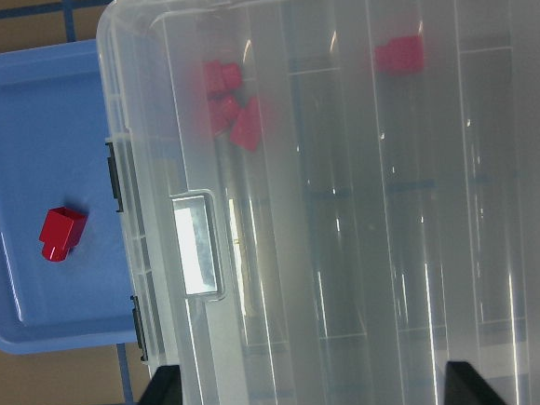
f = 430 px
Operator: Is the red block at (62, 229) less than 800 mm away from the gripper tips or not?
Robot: yes
